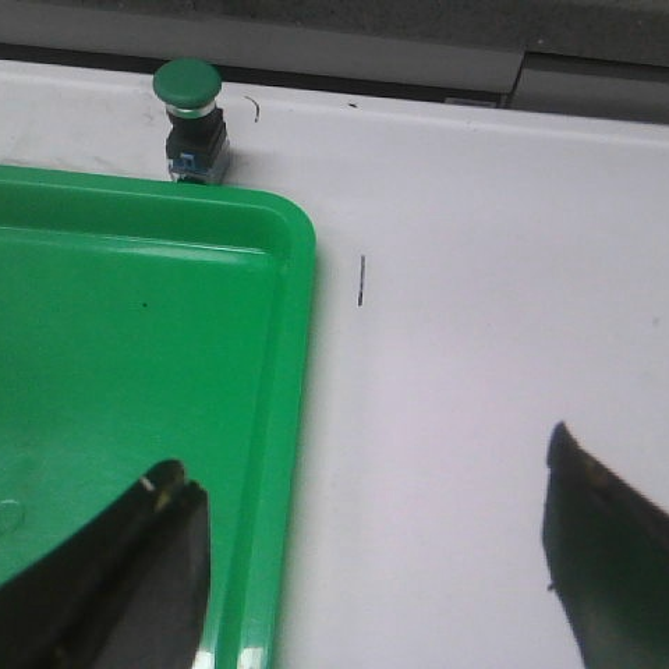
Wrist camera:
Does the green button at (187, 82) measure less than 0.05 m from side to side? Reply YES or NO.

YES

Give me the range from the camera to the green button at (187, 82). Measure in m.

0.39 m

